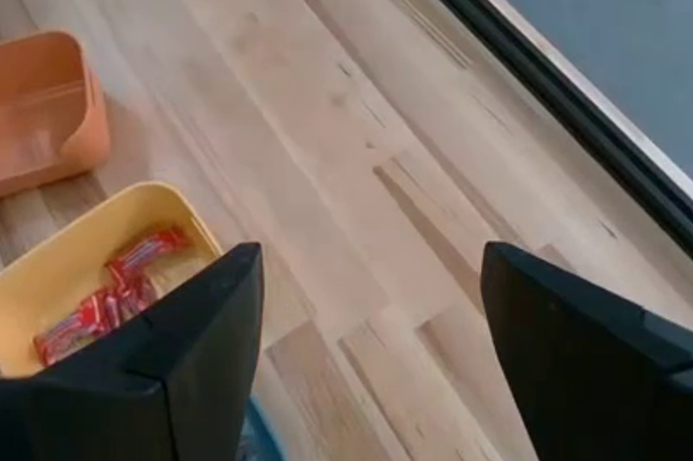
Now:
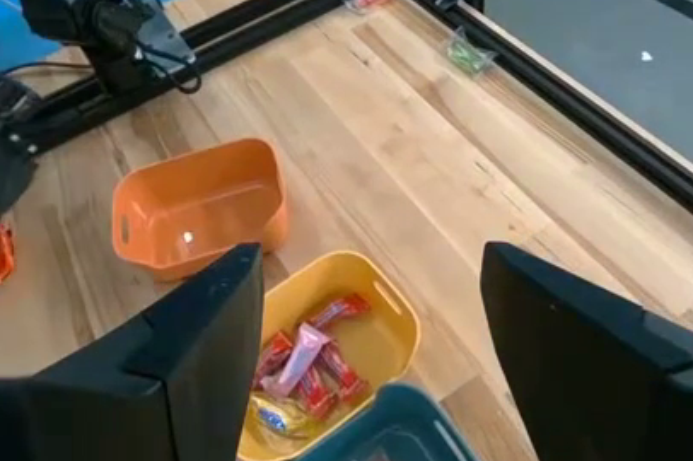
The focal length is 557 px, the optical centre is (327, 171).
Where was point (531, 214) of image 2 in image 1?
[394, 129]
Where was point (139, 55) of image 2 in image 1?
out of view
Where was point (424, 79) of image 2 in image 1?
out of view
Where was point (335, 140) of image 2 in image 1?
[177, 32]
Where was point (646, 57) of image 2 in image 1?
out of view
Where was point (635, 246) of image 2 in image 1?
[503, 171]
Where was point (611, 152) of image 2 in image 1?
[494, 56]
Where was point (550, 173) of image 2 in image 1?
[421, 80]
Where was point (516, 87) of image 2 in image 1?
out of view
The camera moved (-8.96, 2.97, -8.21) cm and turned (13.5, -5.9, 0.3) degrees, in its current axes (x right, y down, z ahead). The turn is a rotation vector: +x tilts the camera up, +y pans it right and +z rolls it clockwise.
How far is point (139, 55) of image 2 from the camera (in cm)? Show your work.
Same point in image 1: out of view, so can't triangulate
Depth by eye ≈ 67.6 cm
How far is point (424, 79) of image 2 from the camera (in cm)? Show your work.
Same point in image 1: out of view, so can't triangulate
Depth by eye ≈ 63.2 cm
